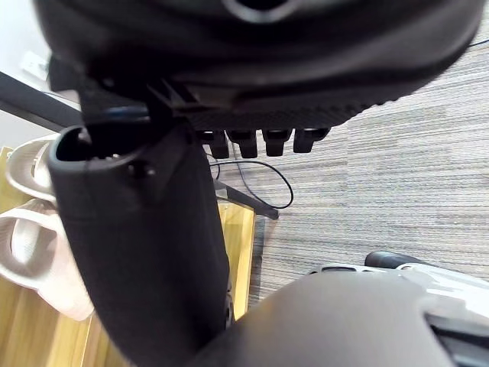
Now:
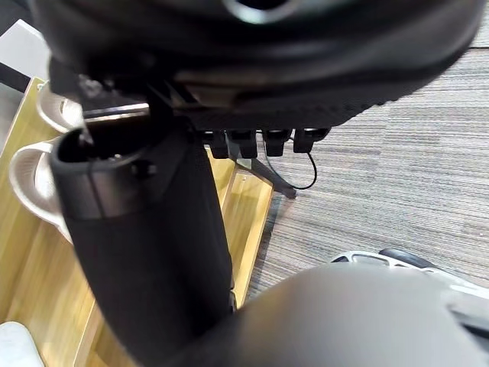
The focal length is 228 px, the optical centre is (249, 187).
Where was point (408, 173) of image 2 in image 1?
[376, 177]
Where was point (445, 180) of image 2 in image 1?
[410, 177]
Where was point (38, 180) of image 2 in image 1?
[15, 247]
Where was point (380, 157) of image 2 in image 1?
[348, 167]
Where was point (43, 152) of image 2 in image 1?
[17, 218]
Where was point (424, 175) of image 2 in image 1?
[391, 176]
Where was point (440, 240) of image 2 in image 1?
[420, 235]
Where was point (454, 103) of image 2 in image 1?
[403, 108]
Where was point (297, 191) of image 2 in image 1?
[279, 211]
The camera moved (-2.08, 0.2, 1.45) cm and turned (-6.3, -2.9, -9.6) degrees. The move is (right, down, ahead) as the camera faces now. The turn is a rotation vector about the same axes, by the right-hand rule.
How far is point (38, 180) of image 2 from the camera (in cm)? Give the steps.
In image 1: (15, 247)
Lens distortion: too large to triangulate
Depth ≈ 27.0 cm
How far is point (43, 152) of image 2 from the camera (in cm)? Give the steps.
In image 1: (17, 218)
Lens distortion: too large to triangulate
Depth ≈ 25.6 cm
